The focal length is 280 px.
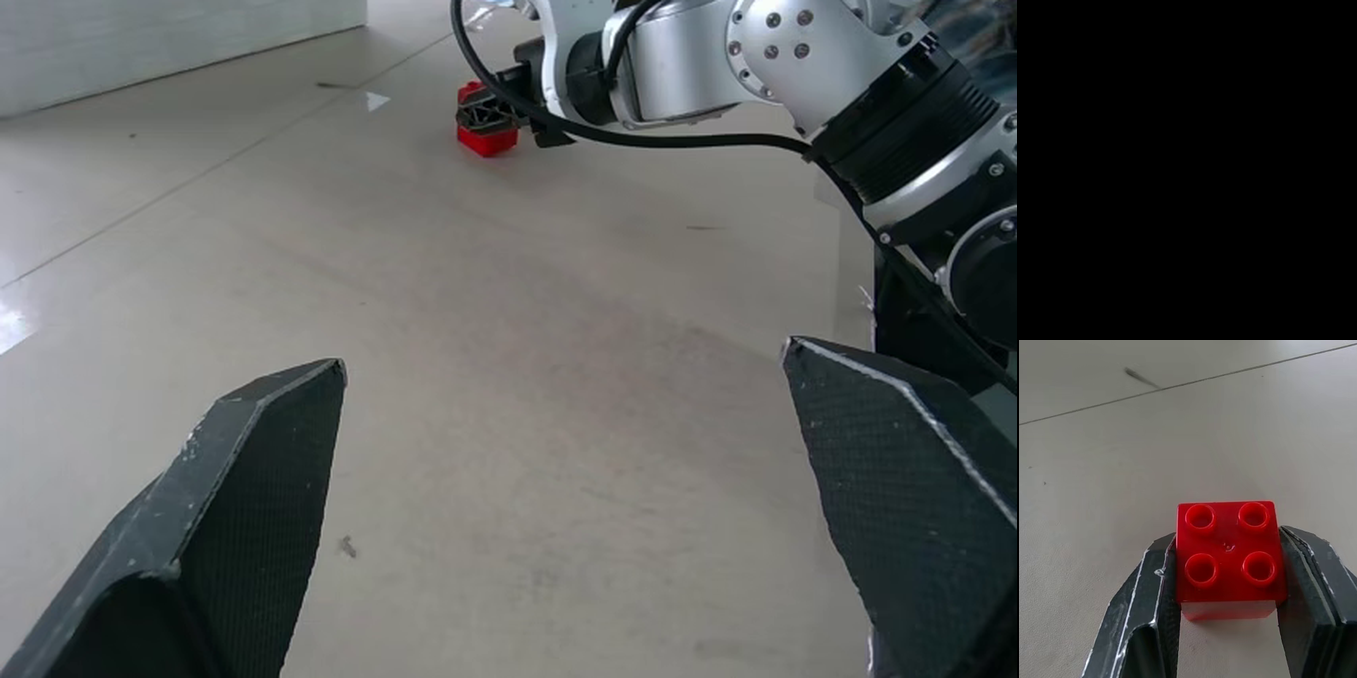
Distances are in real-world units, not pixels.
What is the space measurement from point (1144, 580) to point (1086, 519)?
6.7 centimetres

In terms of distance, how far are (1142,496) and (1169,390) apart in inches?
3.18

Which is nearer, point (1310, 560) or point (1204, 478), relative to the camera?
point (1310, 560)

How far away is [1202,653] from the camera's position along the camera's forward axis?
0.307ft

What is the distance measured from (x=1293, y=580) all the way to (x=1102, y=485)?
3.90 inches

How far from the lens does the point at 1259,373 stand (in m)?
0.184

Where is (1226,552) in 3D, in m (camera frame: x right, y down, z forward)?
(0.011, 0.013, 0.079)

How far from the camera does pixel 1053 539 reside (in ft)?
0.397

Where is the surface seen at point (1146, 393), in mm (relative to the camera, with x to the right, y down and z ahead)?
(-25, -71, 172)

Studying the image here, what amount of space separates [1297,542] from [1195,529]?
30 millimetres

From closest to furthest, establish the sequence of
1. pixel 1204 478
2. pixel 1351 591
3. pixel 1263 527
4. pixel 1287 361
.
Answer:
pixel 1351 591
pixel 1263 527
pixel 1204 478
pixel 1287 361

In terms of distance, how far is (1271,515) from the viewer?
83 mm

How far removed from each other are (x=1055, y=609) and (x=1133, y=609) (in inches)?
2.36

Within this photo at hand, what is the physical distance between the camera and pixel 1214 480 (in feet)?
0.440

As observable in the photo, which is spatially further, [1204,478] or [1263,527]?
[1204,478]

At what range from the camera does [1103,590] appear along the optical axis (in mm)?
109

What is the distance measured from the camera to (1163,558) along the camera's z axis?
0.075 m

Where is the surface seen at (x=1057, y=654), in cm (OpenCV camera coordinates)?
(-4.6, 5.1, 9.8)

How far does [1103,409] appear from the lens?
164mm

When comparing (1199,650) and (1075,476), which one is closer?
(1199,650)

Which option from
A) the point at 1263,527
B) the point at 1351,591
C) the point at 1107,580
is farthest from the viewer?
the point at 1107,580

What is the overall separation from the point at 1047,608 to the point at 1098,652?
61 mm

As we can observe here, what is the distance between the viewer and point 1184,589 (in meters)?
0.076
